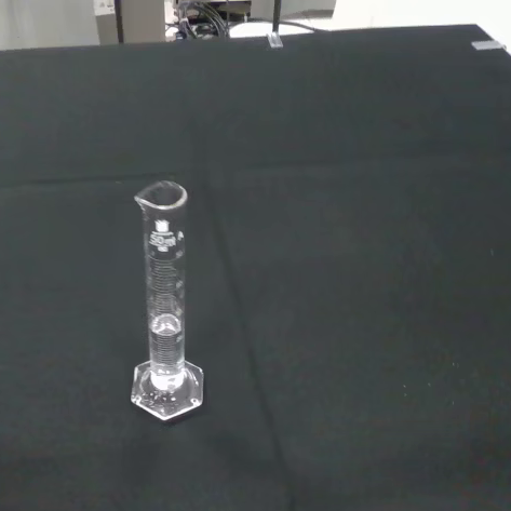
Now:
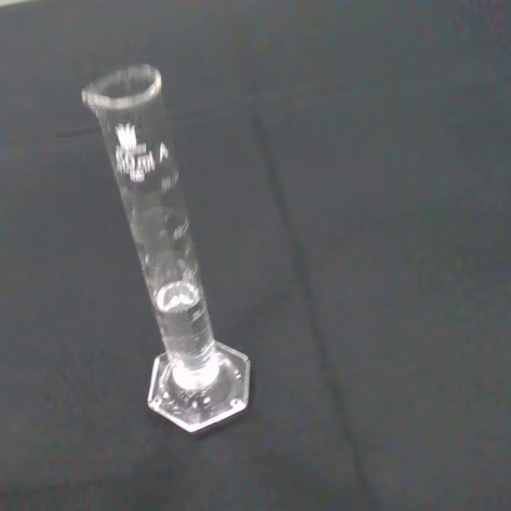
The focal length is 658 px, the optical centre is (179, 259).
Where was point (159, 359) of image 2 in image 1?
[138, 367]
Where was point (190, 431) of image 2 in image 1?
[163, 420]
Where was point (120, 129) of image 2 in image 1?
[158, 221]
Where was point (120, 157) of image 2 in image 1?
[154, 237]
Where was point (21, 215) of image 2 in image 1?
[14, 247]
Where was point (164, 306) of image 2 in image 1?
[156, 329]
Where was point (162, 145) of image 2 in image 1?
[180, 232]
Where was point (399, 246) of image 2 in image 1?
[306, 293]
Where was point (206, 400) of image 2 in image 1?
[173, 398]
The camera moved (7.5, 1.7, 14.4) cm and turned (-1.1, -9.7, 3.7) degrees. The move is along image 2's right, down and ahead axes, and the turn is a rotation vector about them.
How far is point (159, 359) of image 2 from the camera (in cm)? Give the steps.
In image 1: (138, 367)
Lens distortion: small
Corrected for the turn = (138, 367) rotated by (1.1, 9.7, -3.7) degrees = (256, 353)
Parallax in x = 256 - 159 = 97 px
Pixels from centre = 256 - 179 = 77 px
Depth = (focal length * move right - pixels from centre * move ahead) / parallax = (658 * 7.5 - 77 * 14.4) / 97 = (4935 - 1108.8) / 97 = 3826.2 / 97 = 39.4 cm
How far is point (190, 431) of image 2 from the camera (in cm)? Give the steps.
In image 1: (163, 420)
Lens distortion: small
Corrected for the turn = (163, 420) rotated by (1.1, 9.7, -3.7) degrees = (285, 406)
Parallax in x = 285 - 190 = 95 px
Pixels from centre = 285 - 179 = 106 px
Depth = (focal length * move right - pixels from centre * move ahead) / parallax = (658 * 7.5 - 106 * 14.4) / 95 = (4935 - 1526.4) / 95 = 3408.6 / 95 = 35.9 cm
